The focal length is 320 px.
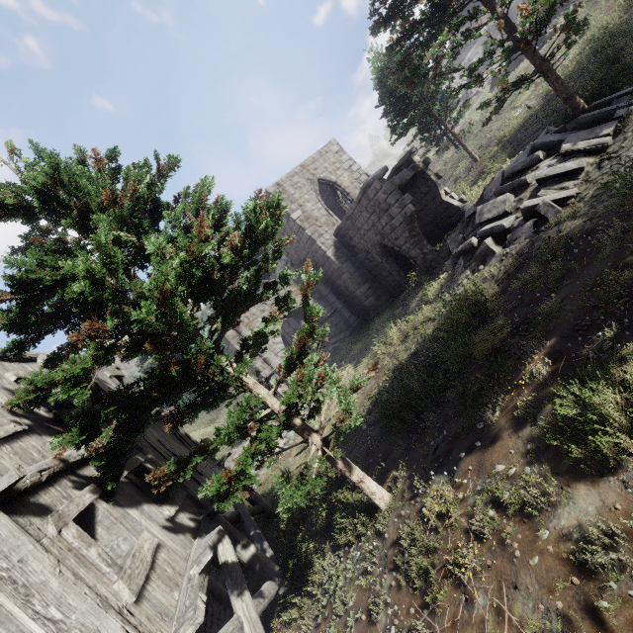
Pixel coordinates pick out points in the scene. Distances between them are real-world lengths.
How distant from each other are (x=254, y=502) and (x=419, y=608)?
29.7 feet

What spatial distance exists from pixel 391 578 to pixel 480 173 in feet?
66.0

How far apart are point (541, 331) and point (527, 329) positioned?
41 centimetres

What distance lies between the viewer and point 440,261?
46.5 feet

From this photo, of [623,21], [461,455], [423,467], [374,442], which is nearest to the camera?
[461,455]

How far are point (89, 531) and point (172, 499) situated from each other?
2.07 meters

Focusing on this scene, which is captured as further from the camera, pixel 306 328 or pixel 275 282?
pixel 275 282

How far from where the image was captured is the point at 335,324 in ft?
67.5

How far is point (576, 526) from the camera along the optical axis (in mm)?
3422

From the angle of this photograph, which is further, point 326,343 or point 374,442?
point 326,343

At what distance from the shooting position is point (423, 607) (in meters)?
4.42

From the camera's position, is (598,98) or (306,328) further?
(598,98)

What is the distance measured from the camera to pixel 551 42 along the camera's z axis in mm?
27297

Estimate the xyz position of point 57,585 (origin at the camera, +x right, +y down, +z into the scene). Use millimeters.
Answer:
(-2681, 2784, 3281)

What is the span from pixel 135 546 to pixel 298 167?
62.4ft

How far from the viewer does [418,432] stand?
7734 millimetres

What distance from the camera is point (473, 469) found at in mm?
5137

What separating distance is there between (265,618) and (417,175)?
17.7 m

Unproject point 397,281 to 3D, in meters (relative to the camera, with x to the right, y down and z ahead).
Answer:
(4.42, -1.93, 17.36)

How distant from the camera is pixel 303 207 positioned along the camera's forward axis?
1859 cm

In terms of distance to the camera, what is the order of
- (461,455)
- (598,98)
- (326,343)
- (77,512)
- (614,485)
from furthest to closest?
(326,343) > (598,98) > (461,455) > (77,512) > (614,485)

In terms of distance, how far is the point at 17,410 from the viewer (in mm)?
5309

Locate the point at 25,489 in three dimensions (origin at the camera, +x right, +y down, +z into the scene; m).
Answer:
(-3.57, 2.12, 3.88)
